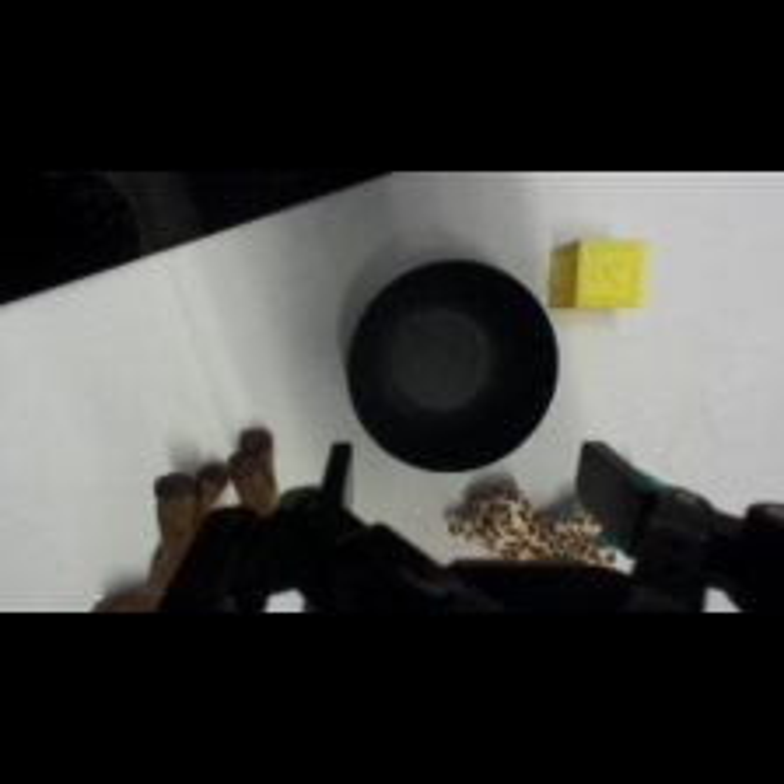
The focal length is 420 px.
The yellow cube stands 2.0 inches high.
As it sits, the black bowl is 2.3 inches tall.
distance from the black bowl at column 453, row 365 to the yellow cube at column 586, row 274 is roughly 5.4 inches
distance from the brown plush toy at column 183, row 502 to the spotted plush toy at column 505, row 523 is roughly 11.0 inches
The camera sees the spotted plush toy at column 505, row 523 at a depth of 15.0 inches.
